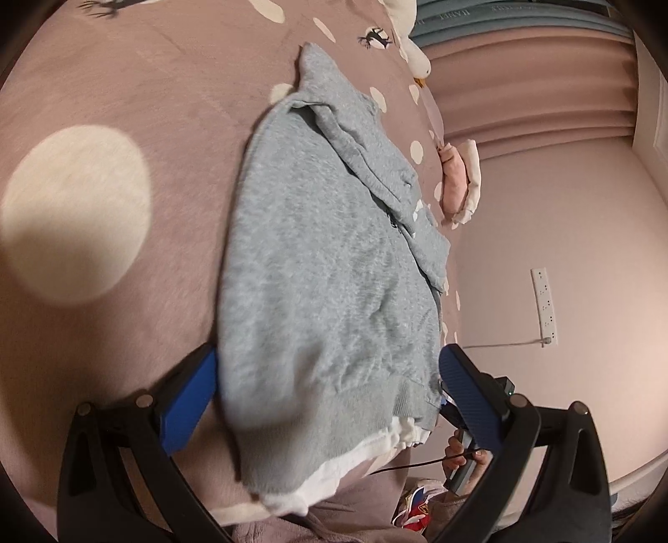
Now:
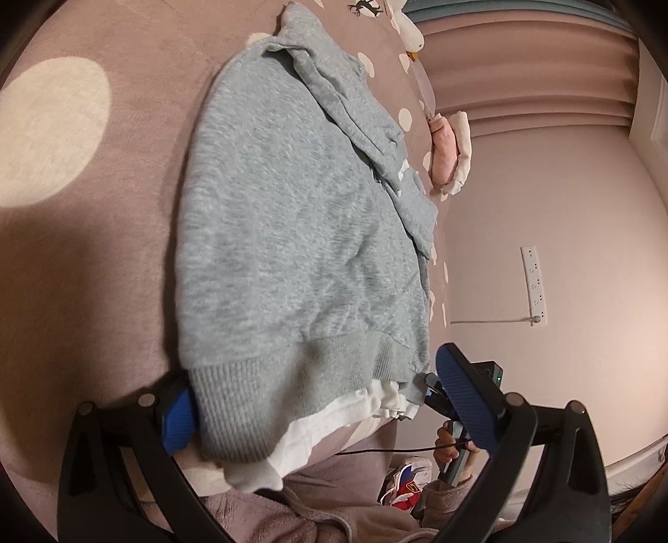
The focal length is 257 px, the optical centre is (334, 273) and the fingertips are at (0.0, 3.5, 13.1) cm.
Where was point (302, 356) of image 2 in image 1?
[335, 406]
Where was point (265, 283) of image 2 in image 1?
[302, 351]
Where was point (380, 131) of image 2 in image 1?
[395, 175]
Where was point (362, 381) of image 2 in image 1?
[385, 422]
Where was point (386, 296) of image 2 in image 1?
[405, 345]
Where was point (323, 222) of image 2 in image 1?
[349, 281]
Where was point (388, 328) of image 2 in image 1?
[406, 372]
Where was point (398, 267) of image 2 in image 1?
[414, 309]
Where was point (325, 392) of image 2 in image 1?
[355, 434]
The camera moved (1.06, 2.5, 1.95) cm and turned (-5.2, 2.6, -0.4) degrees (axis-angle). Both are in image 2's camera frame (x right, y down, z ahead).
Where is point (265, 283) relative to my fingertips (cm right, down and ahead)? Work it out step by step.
In image 1: (302, 351)
Lens distortion: small
With the camera's turn undone = (302, 351) rotated by (5.2, -2.6, 0.4) degrees = (290, 326)
Disparity in y = 326 - 283 = 43 px
Pixels from centre = 326 - 273 = 53 px
Depth = (focal length * move down - pixels from centre * move ahead) / disparity = (257 * 2.5 - 53 * 1.95) / 43 = (642.5 - 103.35) / 43 = 539.15 / 43 = 12.5 cm
Right of the camera = (x - centre x) * depth / focal length = (265 - 334) * 12.5 / 257 = -3.4 cm
Down from the camera = (y - centre y) * depth / focal length = (283 - 273) * 12.5 / 257 = 0.5 cm
From the fingertips = (right, down, depth) - fingertips = (-3.4, 0.5, 12.5) - (0.0, 3.5, 13.1) = (-3.4, -3.0, -0.6) cm
Would the fingertips close on that exact spot? no
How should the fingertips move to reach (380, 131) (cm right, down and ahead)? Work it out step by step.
In image 1: (395, 175)
Lens distortion: too large to triangulate
Depth by eye ~ 27.3 cm
Right of the camera ~ 5.5 cm
Down from the camera ~ -17.2 cm
From the fingertips = (right, down, depth) - fingertips = (5.5, -17.2, 27.3) - (0.0, 3.5, 13.1) = (5.5, -20.7, 14.2) cm
Would the fingertips close on that exact spot? no
